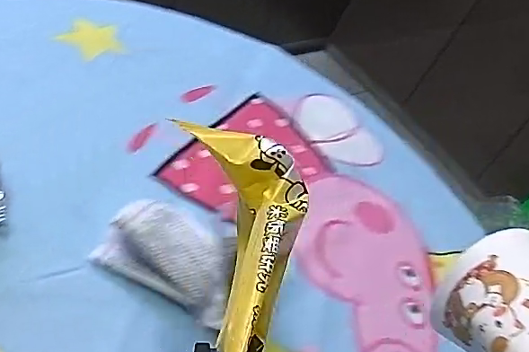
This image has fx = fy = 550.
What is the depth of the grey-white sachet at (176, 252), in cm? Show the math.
True size ≈ 4.1 cm
Edges: (154, 291), (195, 220)
Size in the image = √((195 − 154)² + (291 − 220)²) = 82 px
Distance = focal length × true size / size in the image = 550 × 4.1 / 82 = 27.5 cm
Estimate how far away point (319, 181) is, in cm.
37.3
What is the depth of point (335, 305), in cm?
31.4
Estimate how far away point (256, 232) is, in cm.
13.3
